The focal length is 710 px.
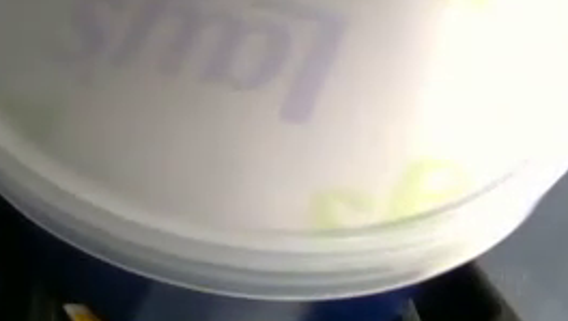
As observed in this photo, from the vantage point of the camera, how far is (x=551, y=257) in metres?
0.326

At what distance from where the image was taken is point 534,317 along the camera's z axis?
0.307 metres

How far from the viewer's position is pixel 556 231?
1.100ft

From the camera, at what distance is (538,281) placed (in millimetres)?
318
